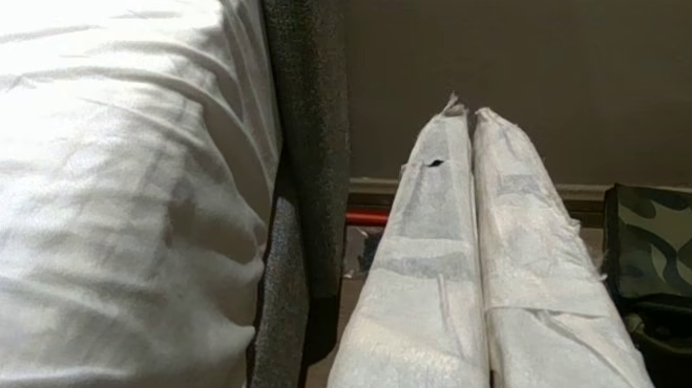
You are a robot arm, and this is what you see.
Ranking point 76,197 and point 563,13 by distance from the camera, which comes out farther? Return JSON.
=> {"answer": "point 563,13"}
Ranking point 87,283 and point 169,236 by distance from the camera, which comes out farther? Return JSON.
=> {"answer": "point 169,236"}
Ranking point 579,23 and point 179,207 by distance from the camera, which comes out farther? Return JSON.
=> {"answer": "point 579,23"}
Could you estimate how far point 669,306 is from the camera in centimetres? Return JSON.
=> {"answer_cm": 71.8}
